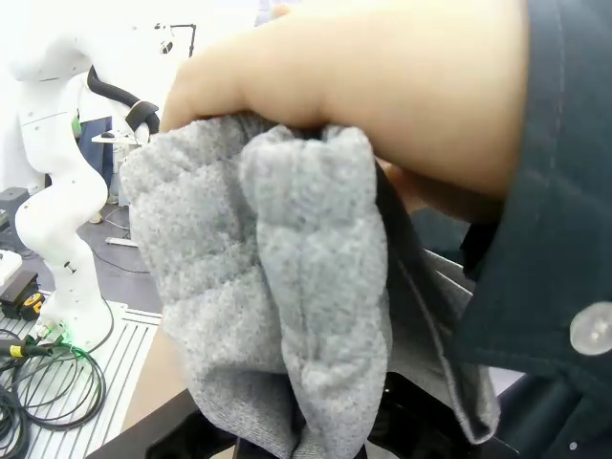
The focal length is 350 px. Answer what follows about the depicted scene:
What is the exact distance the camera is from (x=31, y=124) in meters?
0.499

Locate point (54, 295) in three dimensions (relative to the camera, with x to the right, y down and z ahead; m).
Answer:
(-0.580, 0.132, 0.646)

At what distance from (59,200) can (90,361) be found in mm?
363

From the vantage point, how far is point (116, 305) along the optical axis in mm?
848

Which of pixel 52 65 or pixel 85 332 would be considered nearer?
pixel 52 65

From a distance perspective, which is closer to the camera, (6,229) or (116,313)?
(116,313)

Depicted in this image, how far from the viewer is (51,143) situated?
0.529 m

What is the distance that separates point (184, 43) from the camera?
2.106 meters

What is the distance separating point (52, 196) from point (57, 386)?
1.334 ft

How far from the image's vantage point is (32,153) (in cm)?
52.5

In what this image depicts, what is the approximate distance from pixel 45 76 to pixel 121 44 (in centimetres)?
17.2

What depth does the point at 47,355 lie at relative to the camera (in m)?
0.565

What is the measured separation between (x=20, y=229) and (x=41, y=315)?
295 mm

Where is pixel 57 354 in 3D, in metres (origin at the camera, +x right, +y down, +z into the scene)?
(-0.558, 0.262, 0.607)

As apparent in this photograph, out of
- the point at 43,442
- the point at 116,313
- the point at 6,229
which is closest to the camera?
the point at 43,442

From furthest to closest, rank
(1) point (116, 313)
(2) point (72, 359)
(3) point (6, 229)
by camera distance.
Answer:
(3) point (6, 229) > (1) point (116, 313) > (2) point (72, 359)

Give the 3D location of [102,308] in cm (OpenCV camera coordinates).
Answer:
(-50.8, 17.6, 75.1)

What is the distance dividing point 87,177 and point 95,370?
1.379 ft

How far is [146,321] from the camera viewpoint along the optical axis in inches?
32.72

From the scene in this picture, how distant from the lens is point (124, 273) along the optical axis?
2.150m

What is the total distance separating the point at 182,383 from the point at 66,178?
0.462 m

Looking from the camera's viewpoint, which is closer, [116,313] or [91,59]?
[91,59]

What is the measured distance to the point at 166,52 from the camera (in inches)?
84.08
